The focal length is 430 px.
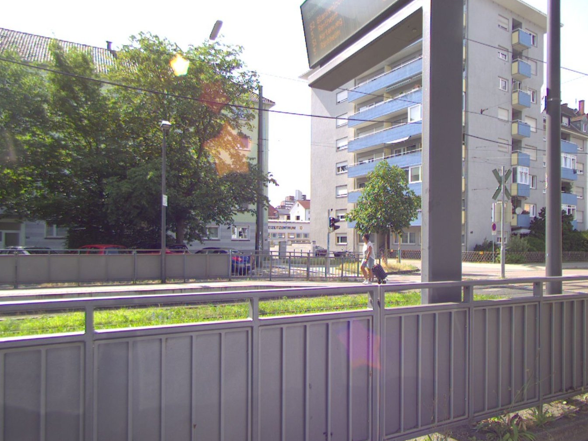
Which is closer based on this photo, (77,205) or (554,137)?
(554,137)

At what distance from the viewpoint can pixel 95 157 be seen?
21025 mm

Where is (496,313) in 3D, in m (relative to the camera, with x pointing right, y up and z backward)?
(4.00, -1.77, -8.28)

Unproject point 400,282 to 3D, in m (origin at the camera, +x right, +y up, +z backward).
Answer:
(0.62, -0.35, -2.47)

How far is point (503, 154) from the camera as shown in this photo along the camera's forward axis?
1546 inches

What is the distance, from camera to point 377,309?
908cm

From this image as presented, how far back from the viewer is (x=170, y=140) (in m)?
23.6

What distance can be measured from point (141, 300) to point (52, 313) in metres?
2.11

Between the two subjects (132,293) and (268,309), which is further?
(132,293)

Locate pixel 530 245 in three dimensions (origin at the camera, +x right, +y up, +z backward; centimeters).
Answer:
(1920, -197, -3411)

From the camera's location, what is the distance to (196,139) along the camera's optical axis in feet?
80.8

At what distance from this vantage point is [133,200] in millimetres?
19769

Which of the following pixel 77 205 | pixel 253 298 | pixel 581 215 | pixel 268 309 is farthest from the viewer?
pixel 581 215

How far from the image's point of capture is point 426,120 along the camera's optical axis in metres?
2.80

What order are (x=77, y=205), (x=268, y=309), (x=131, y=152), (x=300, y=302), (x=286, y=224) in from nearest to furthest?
(x=268, y=309) → (x=300, y=302) → (x=77, y=205) → (x=131, y=152) → (x=286, y=224)

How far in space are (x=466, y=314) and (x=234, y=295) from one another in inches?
231

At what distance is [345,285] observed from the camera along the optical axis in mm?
12859

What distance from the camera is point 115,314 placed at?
27.7 ft

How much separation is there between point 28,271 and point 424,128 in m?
11.8

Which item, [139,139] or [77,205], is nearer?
[77,205]

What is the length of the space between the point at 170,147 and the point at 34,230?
1755 centimetres

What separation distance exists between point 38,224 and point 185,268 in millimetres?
26149

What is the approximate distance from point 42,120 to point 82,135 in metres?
1.79
